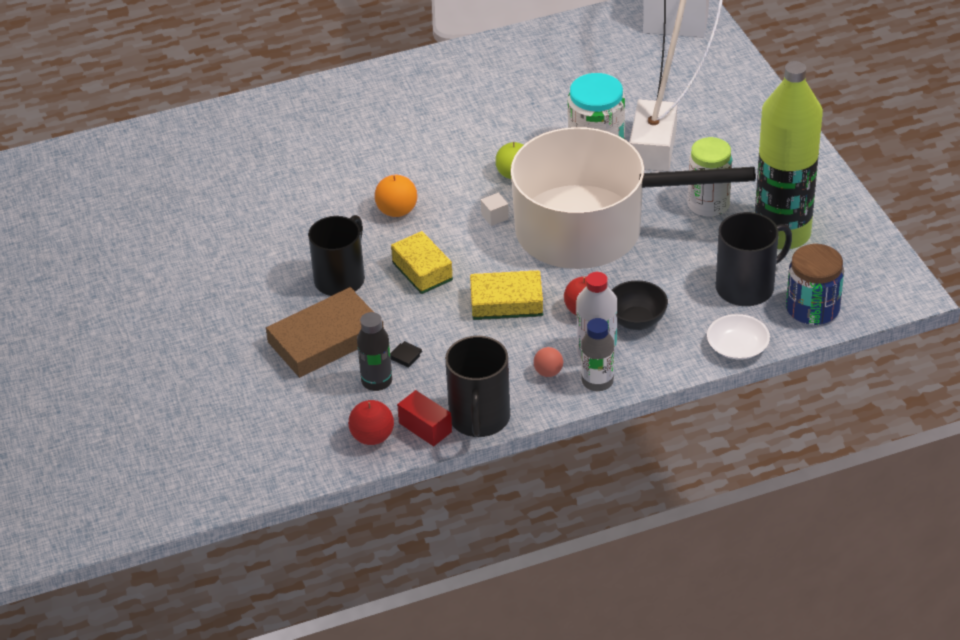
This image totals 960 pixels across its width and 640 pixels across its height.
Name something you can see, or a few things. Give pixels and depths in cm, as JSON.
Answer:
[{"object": "sponge", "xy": [506, 295], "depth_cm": 317.1}, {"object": "bowl", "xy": [738, 336], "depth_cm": 313.3}]

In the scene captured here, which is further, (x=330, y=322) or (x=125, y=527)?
(x=330, y=322)

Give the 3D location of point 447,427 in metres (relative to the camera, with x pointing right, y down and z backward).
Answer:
(-0.045, 0.150, -3.005)

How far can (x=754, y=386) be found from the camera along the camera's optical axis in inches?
171.29

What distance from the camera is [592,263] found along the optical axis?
10.665 ft

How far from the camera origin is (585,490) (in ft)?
13.665

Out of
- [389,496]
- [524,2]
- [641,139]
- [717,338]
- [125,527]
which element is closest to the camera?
[125,527]

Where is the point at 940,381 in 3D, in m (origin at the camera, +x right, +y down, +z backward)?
(0.927, 0.124, -4.342)

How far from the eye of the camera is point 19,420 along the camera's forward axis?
3.068m

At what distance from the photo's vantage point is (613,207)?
318.5 cm

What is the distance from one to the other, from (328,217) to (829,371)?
150.7 centimetres

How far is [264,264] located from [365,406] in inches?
15.97

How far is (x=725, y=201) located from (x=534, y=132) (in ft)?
1.189

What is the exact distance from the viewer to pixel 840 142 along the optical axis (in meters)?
4.898

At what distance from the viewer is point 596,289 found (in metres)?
3.026

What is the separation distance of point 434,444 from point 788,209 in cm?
65.9

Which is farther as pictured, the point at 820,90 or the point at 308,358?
the point at 820,90

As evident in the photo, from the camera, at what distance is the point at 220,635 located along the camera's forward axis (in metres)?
3.942
